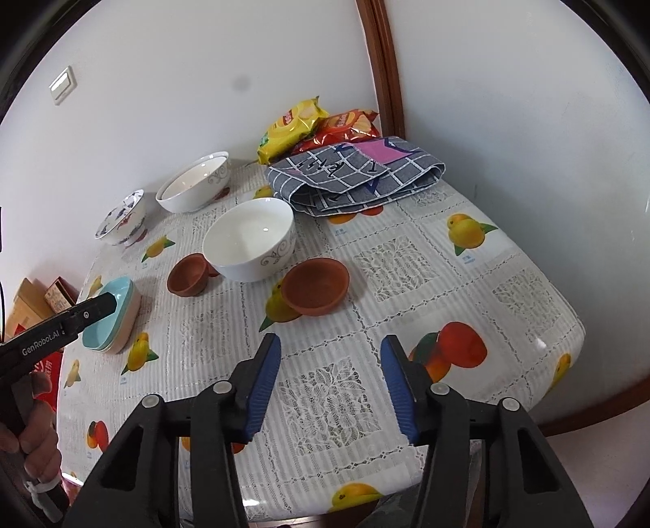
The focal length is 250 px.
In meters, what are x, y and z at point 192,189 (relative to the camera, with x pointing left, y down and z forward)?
(0.267, -0.169, 0.411)

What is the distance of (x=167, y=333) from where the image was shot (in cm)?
28.6

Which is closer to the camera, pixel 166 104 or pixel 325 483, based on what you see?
pixel 325 483

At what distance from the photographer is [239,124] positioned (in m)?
0.519

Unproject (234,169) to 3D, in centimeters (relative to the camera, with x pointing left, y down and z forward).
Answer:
(25.0, -27.9, 57.8)

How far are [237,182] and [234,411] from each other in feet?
1.811

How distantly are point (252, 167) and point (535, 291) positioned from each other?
62.0cm

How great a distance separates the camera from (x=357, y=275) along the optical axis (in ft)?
0.937

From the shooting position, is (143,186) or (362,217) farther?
(143,186)

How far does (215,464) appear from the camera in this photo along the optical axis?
44 mm

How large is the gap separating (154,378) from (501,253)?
1.534ft

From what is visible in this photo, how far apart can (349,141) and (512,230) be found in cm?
37.1

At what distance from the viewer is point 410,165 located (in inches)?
13.59

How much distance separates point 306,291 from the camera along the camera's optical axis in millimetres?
269

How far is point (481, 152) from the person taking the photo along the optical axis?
1.248ft

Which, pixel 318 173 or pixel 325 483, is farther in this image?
pixel 318 173

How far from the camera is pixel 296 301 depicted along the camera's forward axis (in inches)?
9.97

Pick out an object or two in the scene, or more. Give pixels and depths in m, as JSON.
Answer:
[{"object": "white bowl", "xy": [249, 240], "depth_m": 0.335}]
